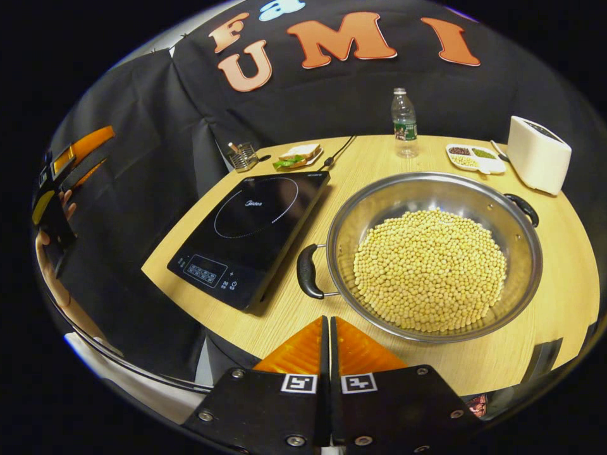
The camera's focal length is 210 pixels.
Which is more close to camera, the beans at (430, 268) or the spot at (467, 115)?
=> That's the beans at (430, 268).
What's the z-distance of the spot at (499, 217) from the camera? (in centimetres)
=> Depth: 18.7 cm.
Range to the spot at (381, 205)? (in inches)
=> Looks like 11.9 in.
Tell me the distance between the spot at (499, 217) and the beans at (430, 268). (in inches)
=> It's about 5.6 in.
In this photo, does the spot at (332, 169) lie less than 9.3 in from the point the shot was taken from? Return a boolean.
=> false
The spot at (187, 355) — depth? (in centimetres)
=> It's about 69.1 cm away.
